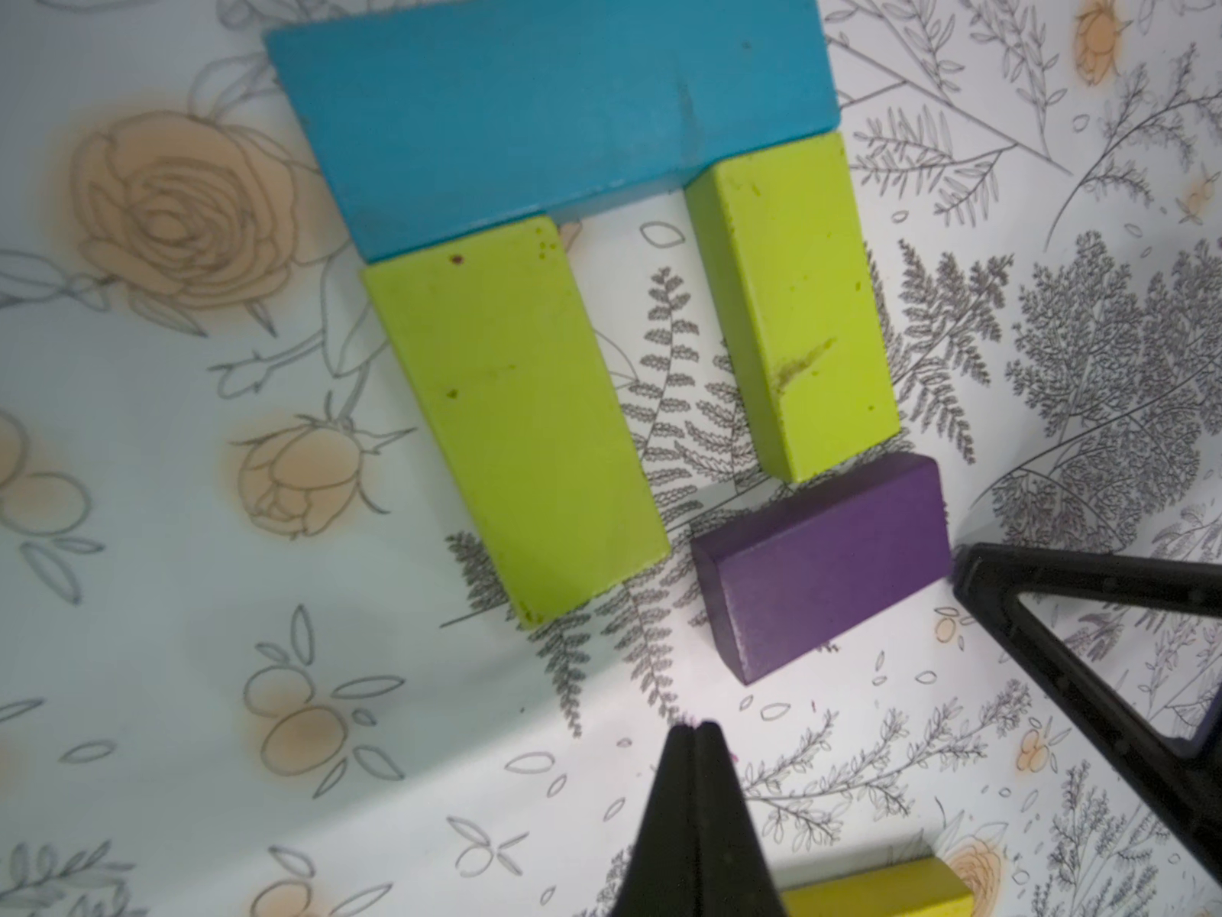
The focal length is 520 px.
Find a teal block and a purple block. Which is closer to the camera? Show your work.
Teal block: pixel (548, 120), depth ≈ 8.1 cm
Purple block: pixel (823, 567), depth ≈ 11.2 cm
Comparison: 8.1 < 11.2
Closer to the camera: teal block
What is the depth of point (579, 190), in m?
0.084
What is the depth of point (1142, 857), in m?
0.213
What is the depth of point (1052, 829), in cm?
18.6
